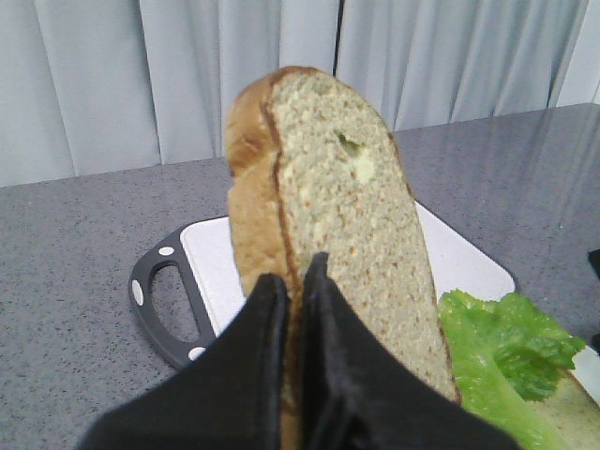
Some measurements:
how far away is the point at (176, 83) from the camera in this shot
0.631 meters
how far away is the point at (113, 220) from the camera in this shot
0.547 meters
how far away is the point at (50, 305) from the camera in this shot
0.421 meters
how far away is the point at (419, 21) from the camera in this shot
0.743 meters
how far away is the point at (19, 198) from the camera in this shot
0.583 meters
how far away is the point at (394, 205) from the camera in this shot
0.193 meters
